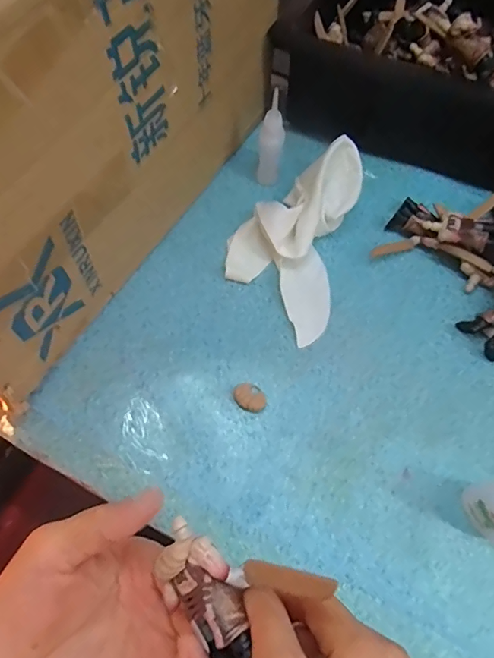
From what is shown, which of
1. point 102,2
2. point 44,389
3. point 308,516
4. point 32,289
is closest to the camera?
point 102,2

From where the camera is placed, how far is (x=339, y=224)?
394 millimetres

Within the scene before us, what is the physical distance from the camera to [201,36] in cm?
29.4

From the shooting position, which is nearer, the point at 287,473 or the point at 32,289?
the point at 32,289

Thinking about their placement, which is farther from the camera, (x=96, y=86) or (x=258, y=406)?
(x=258, y=406)

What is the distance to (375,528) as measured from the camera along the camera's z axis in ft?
0.990

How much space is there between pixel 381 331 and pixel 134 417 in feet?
0.656

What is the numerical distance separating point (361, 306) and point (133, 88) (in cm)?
22.8

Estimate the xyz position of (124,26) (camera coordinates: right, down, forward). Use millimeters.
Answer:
(-62, -154, 229)

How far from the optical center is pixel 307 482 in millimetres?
310

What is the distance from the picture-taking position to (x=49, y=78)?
0.202 meters

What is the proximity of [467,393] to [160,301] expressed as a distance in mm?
247

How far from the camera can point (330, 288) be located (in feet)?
1.239

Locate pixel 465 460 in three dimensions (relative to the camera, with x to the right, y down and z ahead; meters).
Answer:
(0.153, 0.092, 0.322)

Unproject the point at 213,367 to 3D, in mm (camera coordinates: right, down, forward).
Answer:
(-25, 29, 342)

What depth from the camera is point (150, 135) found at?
29.6 cm

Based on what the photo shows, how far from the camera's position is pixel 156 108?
0.944ft

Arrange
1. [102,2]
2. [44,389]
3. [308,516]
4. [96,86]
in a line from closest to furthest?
[102,2]
[96,86]
[308,516]
[44,389]

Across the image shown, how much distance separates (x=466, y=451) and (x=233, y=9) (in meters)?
0.350

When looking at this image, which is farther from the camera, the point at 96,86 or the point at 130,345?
the point at 130,345

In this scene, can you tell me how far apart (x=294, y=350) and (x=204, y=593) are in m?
0.205

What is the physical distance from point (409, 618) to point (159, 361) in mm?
233

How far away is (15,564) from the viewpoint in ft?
0.612
